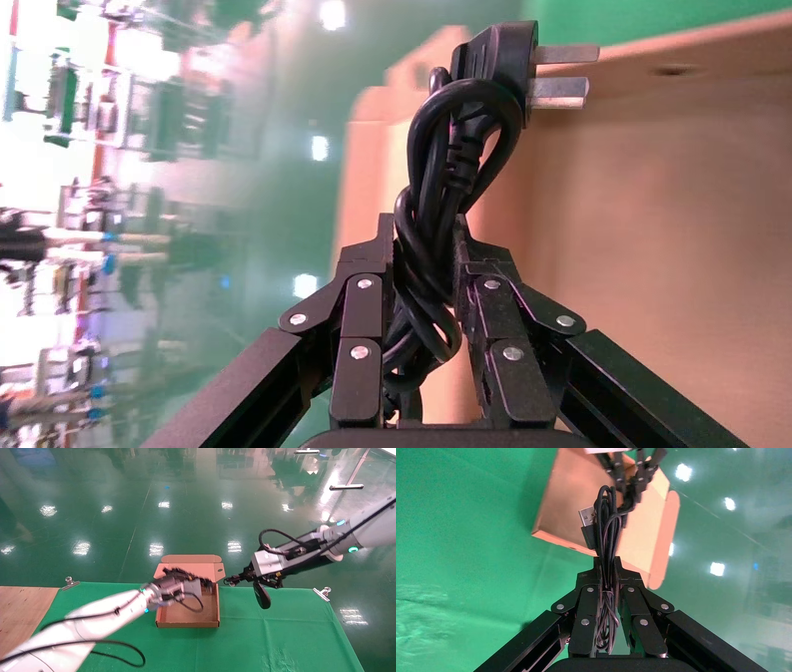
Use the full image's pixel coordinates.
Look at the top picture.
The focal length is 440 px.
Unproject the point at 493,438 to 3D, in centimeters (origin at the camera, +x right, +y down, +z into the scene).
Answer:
(1.6, 3.6, 7.1)

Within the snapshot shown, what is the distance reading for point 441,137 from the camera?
0.137 meters

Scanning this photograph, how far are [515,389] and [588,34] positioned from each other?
262 mm

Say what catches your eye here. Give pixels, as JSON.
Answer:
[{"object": "box", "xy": [672, 282]}]

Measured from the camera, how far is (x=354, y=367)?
91mm

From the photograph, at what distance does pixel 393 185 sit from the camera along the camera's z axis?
385mm

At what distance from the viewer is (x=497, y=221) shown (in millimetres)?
268

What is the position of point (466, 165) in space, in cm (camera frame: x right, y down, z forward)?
(2.3, -1.9, 13.9)

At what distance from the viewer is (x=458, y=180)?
5.56 inches

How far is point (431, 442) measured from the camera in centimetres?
7.1

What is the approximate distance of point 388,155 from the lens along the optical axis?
39.6cm

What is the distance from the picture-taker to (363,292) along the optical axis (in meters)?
0.116

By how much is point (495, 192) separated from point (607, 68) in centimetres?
8.8
